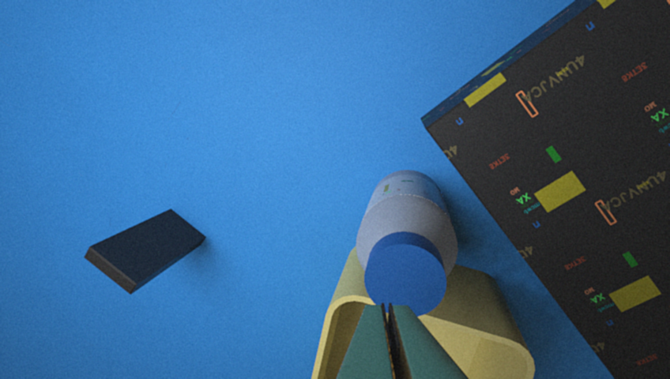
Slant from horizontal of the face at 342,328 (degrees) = 0
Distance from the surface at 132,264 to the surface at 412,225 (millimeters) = 161
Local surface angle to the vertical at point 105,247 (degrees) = 0
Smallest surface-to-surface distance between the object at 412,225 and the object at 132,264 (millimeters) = 124
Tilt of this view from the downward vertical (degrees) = 18
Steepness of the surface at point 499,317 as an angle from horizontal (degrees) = 90
